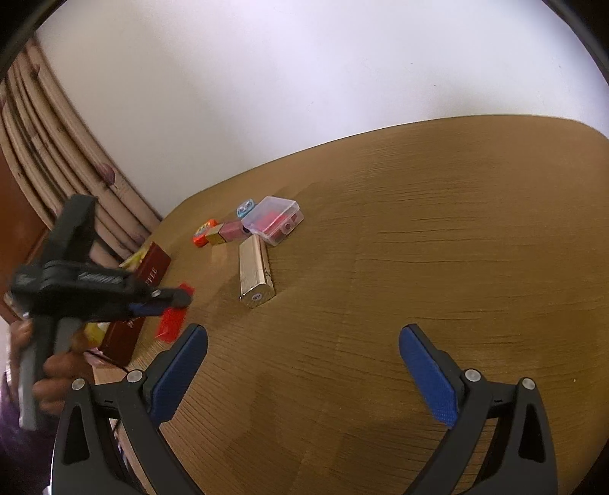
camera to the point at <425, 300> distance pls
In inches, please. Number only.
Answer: 4.9
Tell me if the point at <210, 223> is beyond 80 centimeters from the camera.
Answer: no
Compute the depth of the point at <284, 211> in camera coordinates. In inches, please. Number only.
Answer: 9.5
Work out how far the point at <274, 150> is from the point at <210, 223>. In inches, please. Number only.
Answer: 9.4
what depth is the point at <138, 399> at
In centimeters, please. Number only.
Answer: 4.9
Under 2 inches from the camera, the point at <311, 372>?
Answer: no
